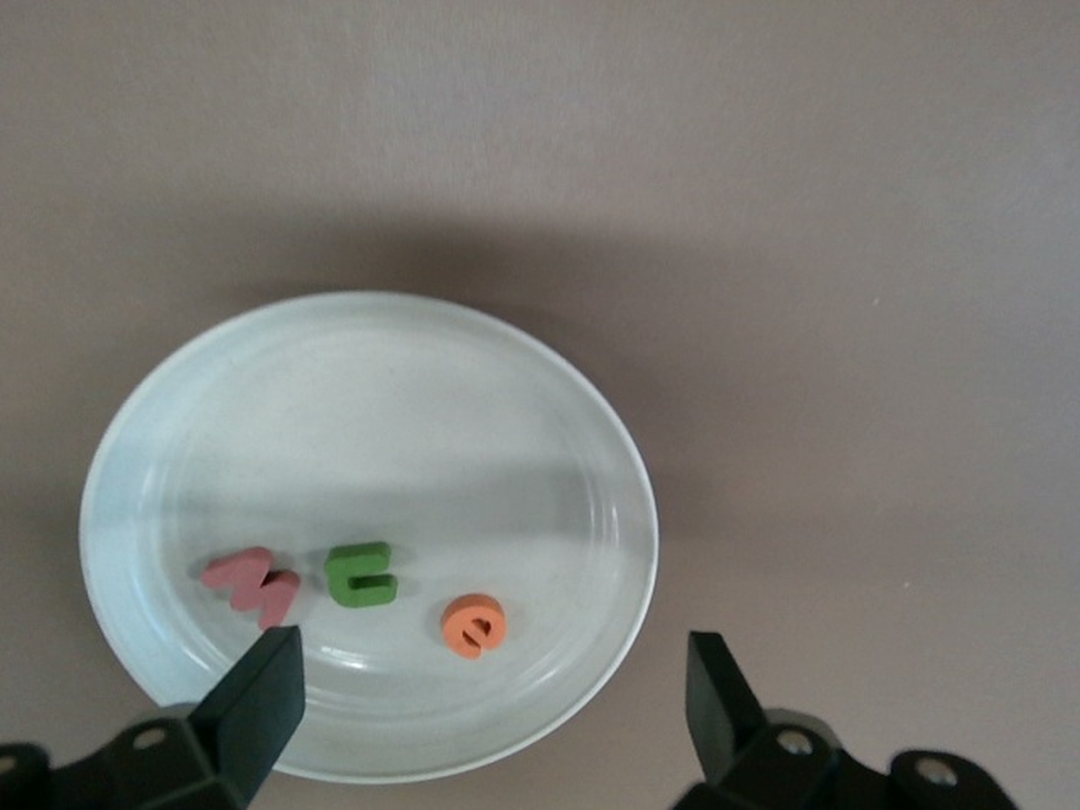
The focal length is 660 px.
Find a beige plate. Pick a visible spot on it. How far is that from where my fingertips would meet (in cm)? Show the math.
Where the fingertips would meet: pixel (501, 645), depth ≈ 16.4 cm
Beige plate: pixel (370, 387), depth ≈ 23.2 cm
Ahead = object depth - fingertip depth = 23.2 - 16.4 = 6.8 cm
Right of the fingertips ≈ -5.1 cm
Down from the fingertips ≈ -6.7 cm
Distance = √(ahead² + right² + down²) = √(6.8² + (-5.1)² + (-6.7)²) = 10.8 cm
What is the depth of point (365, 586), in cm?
25.0
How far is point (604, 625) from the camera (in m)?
0.259
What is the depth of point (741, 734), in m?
0.112
